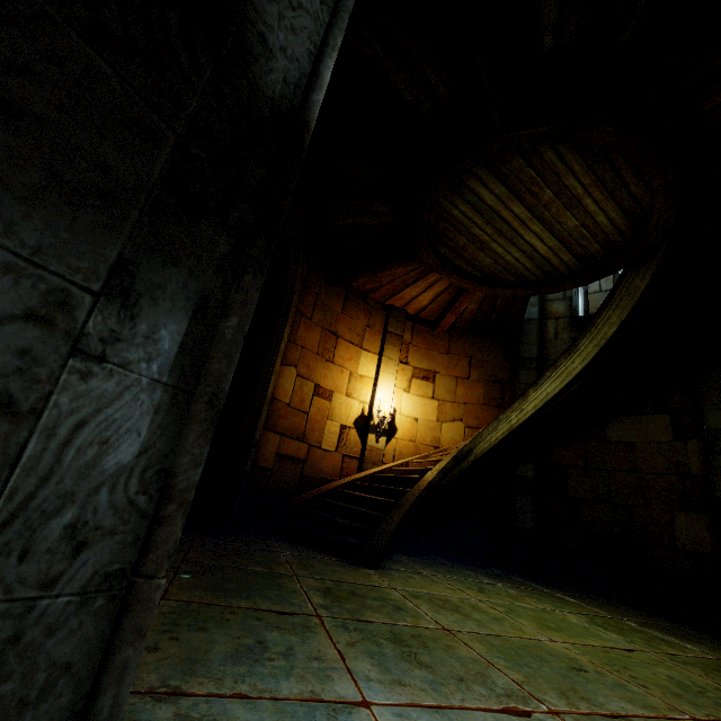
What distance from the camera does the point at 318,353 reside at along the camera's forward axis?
315 inches

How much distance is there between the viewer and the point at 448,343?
9844mm

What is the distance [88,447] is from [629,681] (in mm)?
3938

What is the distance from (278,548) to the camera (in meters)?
5.02

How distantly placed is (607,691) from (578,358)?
4.99 meters

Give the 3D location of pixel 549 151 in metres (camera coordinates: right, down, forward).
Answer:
(2.42, -2.68, 4.62)

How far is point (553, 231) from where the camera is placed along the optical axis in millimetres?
5840

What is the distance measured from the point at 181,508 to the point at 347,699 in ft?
5.61

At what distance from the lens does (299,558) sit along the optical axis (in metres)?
4.63

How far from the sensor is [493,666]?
97.1 inches

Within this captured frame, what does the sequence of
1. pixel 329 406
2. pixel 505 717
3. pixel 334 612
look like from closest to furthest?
1. pixel 505 717
2. pixel 334 612
3. pixel 329 406

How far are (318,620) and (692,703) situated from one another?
2672mm

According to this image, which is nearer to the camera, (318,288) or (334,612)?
(334,612)

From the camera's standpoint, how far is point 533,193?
5242 millimetres

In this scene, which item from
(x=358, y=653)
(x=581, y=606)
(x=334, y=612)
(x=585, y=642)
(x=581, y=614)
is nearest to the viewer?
(x=358, y=653)

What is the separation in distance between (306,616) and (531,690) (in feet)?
5.01

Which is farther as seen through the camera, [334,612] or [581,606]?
[581,606]

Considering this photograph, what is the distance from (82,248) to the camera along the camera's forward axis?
0.61m

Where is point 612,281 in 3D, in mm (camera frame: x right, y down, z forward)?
(6204, -1957, 8883)

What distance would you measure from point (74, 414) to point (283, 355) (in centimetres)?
665

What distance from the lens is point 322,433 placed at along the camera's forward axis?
25.8 feet

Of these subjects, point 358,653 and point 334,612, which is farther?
point 334,612

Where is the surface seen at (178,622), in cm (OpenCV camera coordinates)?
(-110, 158, 218)
